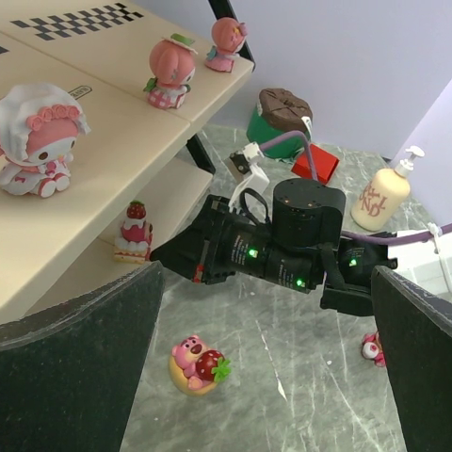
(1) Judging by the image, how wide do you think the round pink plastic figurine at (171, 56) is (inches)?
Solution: approximately 1.4 inches
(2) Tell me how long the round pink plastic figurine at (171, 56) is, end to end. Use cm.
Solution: approximately 6.3 centimeters
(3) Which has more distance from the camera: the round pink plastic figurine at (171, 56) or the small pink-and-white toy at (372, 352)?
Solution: the small pink-and-white toy
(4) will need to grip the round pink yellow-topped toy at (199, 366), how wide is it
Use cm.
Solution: approximately 6.2 centimeters
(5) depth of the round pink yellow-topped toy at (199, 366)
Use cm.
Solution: approximately 38.0 centimeters
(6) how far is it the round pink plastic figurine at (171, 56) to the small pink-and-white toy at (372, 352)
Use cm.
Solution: approximately 44.3 centimeters
